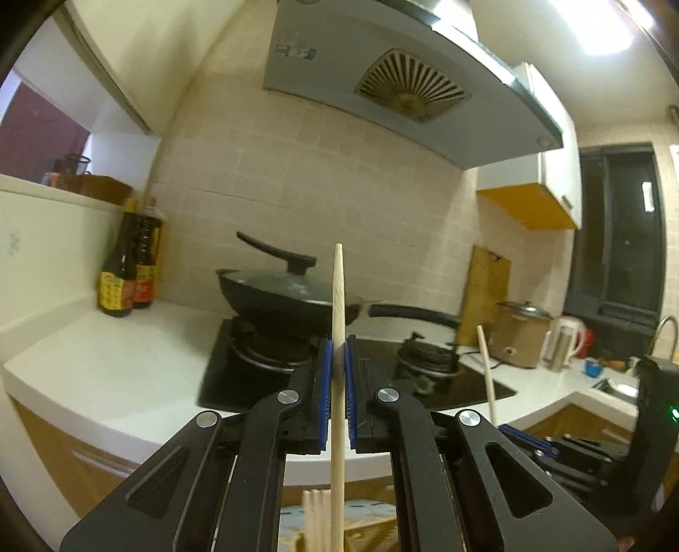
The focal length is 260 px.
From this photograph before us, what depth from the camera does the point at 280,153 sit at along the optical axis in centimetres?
74.7

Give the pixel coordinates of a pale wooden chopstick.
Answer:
(338, 340)

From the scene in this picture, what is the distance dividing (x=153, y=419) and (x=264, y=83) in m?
0.940

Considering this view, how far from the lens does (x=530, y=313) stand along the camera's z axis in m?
0.787

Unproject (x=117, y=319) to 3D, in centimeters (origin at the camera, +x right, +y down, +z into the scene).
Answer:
(-50.4, 8.6, 42.9)

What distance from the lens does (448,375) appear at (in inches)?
23.82

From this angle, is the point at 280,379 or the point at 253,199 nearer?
the point at 280,379

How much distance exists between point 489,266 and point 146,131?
145.4cm

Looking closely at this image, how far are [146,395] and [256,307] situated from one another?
0.237 metres

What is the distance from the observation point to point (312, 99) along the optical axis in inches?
28.91

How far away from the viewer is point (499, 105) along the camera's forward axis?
0.505 metres

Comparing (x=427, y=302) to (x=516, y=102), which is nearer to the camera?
(x=516, y=102)

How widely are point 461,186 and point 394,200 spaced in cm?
36.4

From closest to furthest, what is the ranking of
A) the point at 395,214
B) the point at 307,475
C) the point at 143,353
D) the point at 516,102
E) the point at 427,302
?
1. the point at 307,475
2. the point at 143,353
3. the point at 516,102
4. the point at 395,214
5. the point at 427,302

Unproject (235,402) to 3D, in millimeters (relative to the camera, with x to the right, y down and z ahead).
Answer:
(-147, 170, 322)

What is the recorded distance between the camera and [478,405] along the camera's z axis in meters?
0.458

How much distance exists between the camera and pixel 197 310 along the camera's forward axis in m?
0.696

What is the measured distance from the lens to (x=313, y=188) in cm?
79.9
